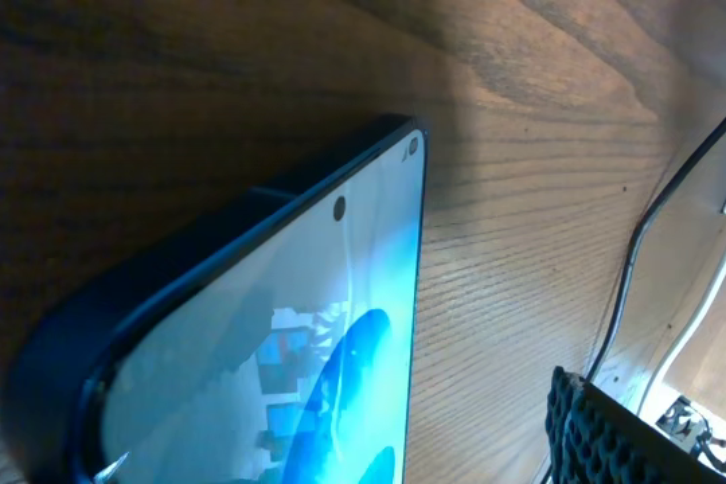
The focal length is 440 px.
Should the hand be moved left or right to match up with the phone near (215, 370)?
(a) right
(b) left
(b) left
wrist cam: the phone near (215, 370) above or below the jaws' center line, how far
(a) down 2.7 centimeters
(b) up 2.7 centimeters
(b) up 2.7 centimeters
